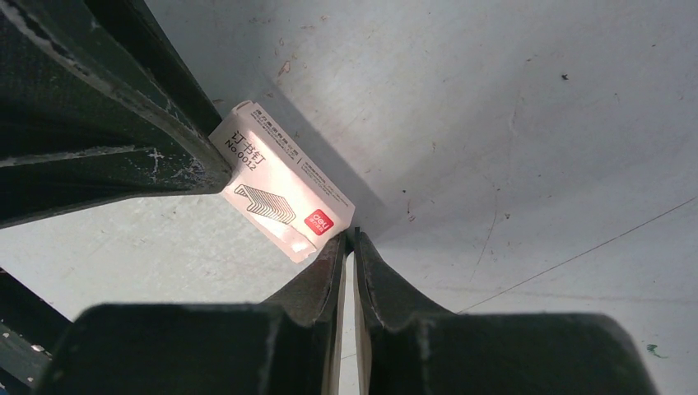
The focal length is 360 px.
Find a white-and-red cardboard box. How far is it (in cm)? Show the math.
Location: (282, 192)
Edges: (242, 213), (304, 154)
Span in pixels = √((304 − 242)² + (213 − 154)²) = 86 px
True span ≈ 3.2 cm
Distance = focal length × true span ÷ span in pixels = 360 × 3.2 ÷ 86 = 13.4 cm
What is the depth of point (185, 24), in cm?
12.0
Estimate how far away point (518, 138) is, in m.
0.13
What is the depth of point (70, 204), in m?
0.09
